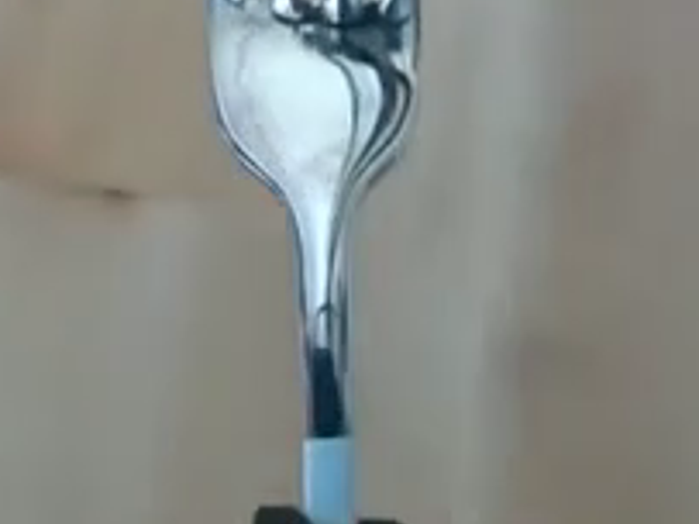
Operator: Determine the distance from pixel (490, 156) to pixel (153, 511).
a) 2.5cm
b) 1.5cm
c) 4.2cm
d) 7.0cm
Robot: d)
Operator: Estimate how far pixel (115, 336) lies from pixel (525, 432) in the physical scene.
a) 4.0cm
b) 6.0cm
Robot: b)
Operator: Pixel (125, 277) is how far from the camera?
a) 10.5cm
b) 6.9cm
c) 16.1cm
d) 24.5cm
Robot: c)
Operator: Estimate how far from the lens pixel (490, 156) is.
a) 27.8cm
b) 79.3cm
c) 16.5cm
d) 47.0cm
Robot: c)
